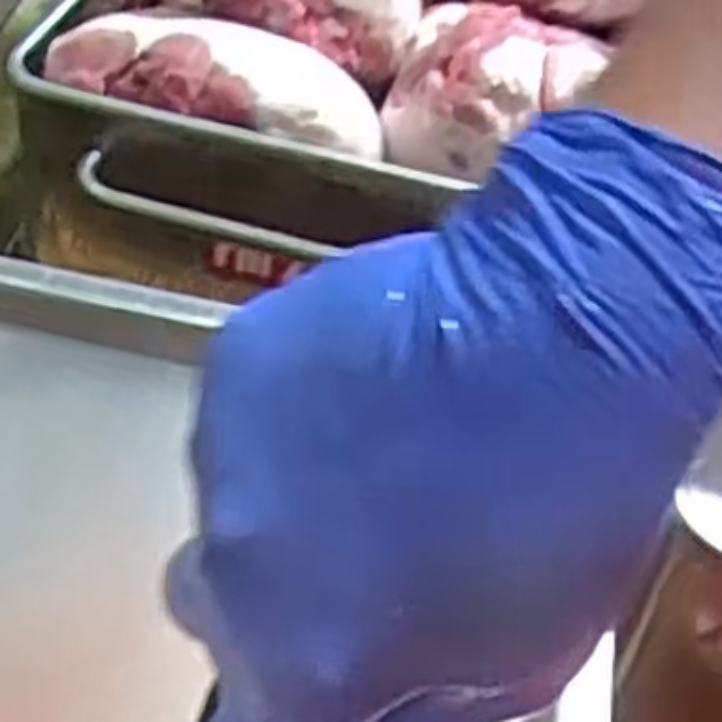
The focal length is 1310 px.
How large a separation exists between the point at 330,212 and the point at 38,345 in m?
0.439

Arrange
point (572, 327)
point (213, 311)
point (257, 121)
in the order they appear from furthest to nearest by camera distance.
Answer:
point (257, 121) → point (213, 311) → point (572, 327)

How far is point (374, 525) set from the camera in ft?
0.806

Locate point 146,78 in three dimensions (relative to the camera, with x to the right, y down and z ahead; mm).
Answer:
(-199, -262, 1185)

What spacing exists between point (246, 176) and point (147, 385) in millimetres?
437

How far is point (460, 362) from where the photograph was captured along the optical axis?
0.804ft

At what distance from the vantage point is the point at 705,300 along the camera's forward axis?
0.244m

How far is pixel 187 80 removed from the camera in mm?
1180

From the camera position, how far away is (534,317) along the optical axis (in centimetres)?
24.3

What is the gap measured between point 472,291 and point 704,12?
0.254ft

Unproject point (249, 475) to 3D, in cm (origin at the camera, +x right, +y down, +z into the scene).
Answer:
(-2.2, 2.3, 25.9)

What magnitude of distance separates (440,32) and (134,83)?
303 mm

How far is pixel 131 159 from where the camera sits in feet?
4.134

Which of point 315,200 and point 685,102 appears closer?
point 685,102

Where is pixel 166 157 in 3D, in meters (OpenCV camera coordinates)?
(-0.186, -0.195, 1.236)

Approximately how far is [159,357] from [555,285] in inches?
24.25

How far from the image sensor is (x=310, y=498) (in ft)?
0.829

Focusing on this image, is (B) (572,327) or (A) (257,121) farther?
(A) (257,121)

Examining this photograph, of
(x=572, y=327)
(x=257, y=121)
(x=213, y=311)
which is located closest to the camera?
(x=572, y=327)

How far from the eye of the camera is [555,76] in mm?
1212

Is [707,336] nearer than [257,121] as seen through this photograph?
Yes

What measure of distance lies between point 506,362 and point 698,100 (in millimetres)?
68

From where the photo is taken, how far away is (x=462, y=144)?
4.031ft
